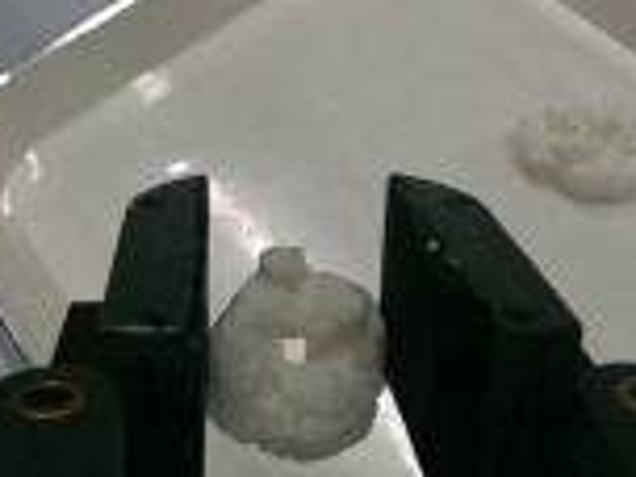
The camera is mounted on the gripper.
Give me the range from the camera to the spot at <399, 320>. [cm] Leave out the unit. 9.5
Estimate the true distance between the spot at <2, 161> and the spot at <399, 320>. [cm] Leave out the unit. 13.4
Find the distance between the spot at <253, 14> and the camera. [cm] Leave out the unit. 22.3
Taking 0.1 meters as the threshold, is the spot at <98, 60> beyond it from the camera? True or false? True
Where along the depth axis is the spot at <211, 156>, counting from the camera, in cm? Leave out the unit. 20.0
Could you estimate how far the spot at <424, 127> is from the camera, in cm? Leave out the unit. 19.8
